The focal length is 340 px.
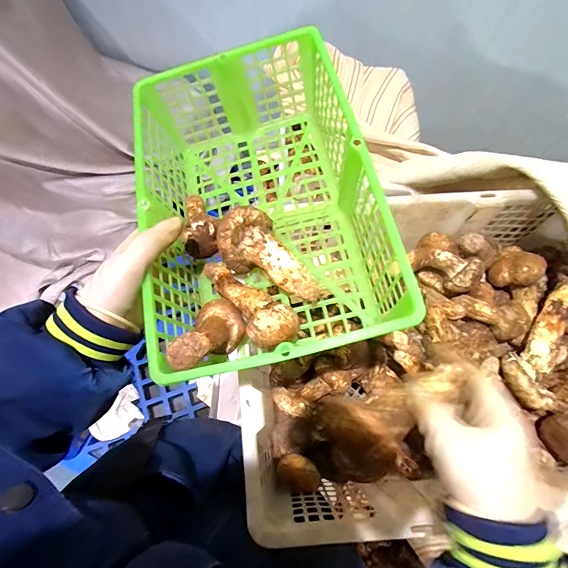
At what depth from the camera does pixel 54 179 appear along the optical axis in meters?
1.112

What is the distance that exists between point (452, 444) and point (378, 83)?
0.953 m

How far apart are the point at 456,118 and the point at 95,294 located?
4.113 ft

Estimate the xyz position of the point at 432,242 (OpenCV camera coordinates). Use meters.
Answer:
(0.205, -0.057, 0.472)

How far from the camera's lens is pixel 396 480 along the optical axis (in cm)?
38.8

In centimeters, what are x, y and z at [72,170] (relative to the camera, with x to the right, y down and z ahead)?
(-71.2, -38.3, 115.0)

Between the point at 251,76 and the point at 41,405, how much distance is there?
389 millimetres

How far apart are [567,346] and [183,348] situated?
493 mm

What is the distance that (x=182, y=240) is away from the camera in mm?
360

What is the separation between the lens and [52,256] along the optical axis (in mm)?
1099

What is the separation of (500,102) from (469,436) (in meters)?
1.209

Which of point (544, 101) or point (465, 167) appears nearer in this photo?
point (465, 167)

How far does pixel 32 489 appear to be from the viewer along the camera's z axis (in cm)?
17.5

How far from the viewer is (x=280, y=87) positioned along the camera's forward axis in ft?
1.364

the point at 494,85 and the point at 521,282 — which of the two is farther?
the point at 494,85

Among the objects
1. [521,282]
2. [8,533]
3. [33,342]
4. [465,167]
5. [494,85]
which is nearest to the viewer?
[8,533]

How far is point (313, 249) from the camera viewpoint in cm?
38.4

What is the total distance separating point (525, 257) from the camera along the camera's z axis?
43.7 cm

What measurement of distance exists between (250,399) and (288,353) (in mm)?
122

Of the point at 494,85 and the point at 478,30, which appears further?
the point at 494,85

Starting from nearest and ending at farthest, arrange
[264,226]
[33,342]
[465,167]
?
1. [33,342]
2. [264,226]
3. [465,167]

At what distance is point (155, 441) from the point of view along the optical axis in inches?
15.33

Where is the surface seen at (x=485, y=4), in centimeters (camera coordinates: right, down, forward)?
(53.7, -74.6, 91.1)
